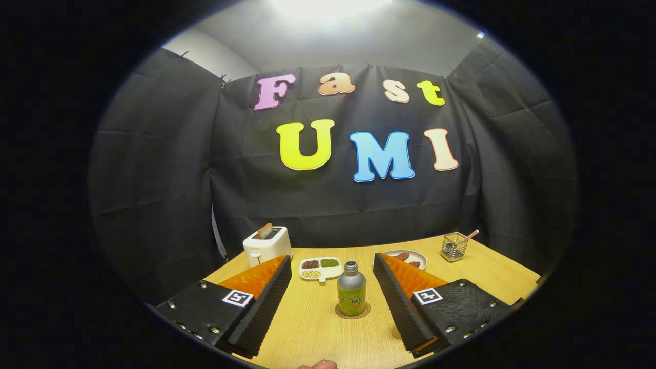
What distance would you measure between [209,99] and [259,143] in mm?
661

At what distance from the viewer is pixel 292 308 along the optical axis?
32.9cm

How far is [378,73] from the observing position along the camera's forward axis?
2.795ft

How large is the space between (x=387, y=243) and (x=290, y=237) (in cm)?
51.7

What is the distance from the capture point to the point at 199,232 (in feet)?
2.353

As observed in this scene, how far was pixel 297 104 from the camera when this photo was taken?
866 mm

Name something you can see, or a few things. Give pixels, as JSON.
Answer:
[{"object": "bench", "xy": [461, 277]}, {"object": "coaster", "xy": [353, 316]}]

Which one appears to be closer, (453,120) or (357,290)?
(357,290)

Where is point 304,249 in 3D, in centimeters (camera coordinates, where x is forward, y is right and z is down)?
(75.4, -14.1, 32.0)

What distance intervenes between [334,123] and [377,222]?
0.655 metres

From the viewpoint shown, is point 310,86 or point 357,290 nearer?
point 357,290

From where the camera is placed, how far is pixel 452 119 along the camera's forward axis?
2.686 feet

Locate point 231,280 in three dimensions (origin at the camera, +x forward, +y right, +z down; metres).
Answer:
(0.084, -0.071, 0.071)

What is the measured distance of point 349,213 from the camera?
83.3cm

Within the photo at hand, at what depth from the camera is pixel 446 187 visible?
0.814 metres

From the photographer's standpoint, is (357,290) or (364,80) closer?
(357,290)

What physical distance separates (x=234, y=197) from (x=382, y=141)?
91.2cm

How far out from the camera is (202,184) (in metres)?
0.788
